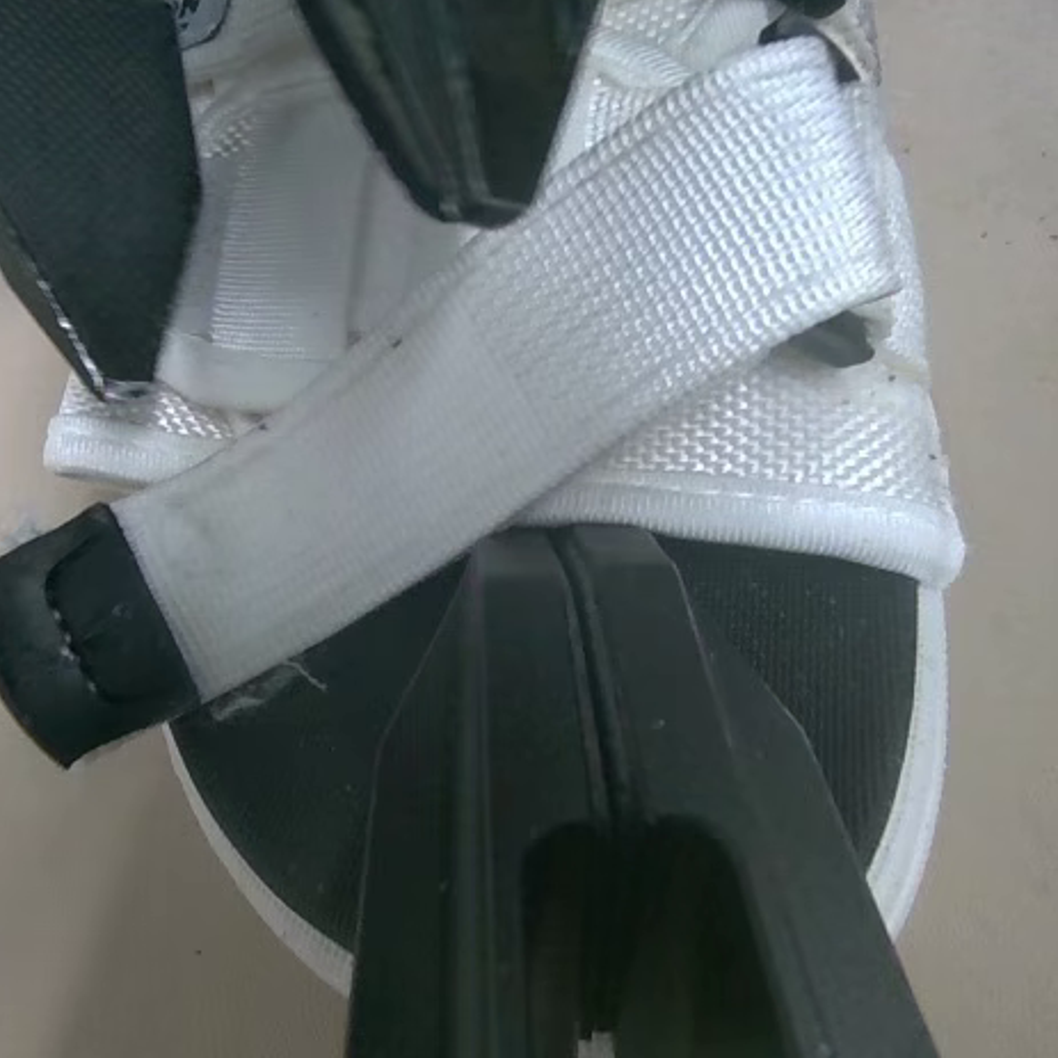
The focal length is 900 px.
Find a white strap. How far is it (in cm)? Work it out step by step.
Pixel: (720, 225)
Endpoints: (147, 581), (862, 142)
Size in the image = √((862 − 147)² + (581 − 142)²) = 839 px
Real size ≈ 8.2 cm
Depth = focal length × real size ÷ size in the image = 900 × 8.2 ÷ 839 = 8.8 cm
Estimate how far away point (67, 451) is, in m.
0.11
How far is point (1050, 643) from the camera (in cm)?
9.2
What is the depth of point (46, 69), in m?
0.10
